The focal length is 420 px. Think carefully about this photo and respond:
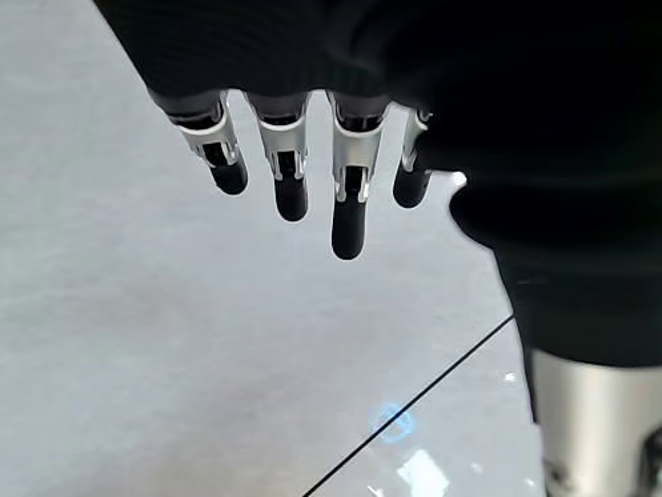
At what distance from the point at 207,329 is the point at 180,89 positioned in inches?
17.07

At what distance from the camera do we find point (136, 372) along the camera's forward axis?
514mm

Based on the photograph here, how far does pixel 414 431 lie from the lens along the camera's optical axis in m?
0.526

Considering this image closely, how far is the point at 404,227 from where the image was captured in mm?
641

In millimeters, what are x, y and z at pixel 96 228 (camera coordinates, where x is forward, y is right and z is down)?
(580, -320, -26)

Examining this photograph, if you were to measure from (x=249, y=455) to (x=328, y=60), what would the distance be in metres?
0.483

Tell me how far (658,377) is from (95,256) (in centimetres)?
60.6

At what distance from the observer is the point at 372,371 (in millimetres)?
549

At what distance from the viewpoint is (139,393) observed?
0.505 meters

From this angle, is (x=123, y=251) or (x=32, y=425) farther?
(x=123, y=251)

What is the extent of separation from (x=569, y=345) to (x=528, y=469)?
506mm

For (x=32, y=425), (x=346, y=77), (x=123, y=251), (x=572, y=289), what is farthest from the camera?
(x=123, y=251)

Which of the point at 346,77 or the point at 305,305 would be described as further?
the point at 305,305

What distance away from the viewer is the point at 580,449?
0.476ft

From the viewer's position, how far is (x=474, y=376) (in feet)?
1.850

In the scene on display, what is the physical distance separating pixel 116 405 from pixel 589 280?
0.538m

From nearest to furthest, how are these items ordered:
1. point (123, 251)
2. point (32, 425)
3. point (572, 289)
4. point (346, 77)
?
point (572, 289)
point (346, 77)
point (32, 425)
point (123, 251)

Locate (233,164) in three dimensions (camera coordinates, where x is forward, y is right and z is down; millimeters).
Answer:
(238, -54, -46)

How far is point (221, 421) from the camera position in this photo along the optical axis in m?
0.503

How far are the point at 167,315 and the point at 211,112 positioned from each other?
41.5 cm

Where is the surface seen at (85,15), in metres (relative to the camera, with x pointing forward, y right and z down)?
(0.715, -0.395, -0.373)

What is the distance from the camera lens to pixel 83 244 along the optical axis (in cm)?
56.9
